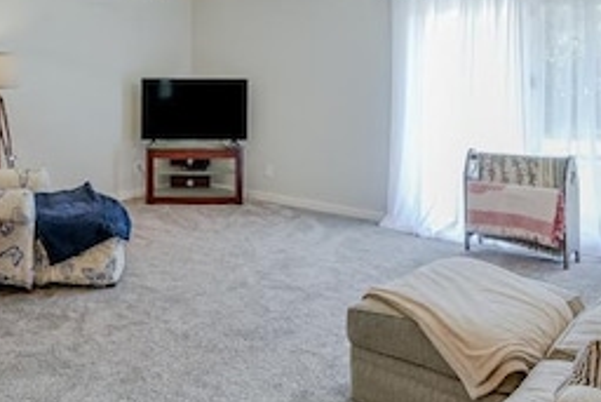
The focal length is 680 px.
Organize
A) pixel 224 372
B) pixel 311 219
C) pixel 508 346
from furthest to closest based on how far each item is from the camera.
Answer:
pixel 311 219, pixel 224 372, pixel 508 346

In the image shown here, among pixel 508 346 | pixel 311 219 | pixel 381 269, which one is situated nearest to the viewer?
pixel 508 346

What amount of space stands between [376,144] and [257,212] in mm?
1246

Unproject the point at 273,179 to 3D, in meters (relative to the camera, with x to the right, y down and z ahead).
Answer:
(-0.31, -0.23, 7.07)

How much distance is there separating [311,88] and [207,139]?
1.17 m

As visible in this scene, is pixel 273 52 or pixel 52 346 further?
pixel 273 52

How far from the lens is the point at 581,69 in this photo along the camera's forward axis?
17.4 ft

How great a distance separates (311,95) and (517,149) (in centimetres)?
191

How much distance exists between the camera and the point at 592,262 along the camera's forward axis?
541 centimetres

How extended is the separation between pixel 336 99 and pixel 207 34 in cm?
174

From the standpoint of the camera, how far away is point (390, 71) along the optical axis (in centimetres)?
611

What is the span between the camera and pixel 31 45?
5655 mm

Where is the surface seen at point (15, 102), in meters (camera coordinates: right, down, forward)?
(-2.50, -0.84, 5.61)

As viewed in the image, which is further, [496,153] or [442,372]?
[496,153]

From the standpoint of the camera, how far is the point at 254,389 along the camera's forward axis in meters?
3.07

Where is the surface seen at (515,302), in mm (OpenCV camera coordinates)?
(789, 361, 2988)

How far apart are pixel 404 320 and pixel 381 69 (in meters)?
3.79

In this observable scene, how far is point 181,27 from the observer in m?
7.24

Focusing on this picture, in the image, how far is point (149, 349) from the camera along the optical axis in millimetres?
3386

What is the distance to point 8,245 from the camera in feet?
12.9

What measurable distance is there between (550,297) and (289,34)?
13.8 feet

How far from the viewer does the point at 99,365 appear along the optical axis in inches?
124

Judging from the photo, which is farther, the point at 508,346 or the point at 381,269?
the point at 381,269
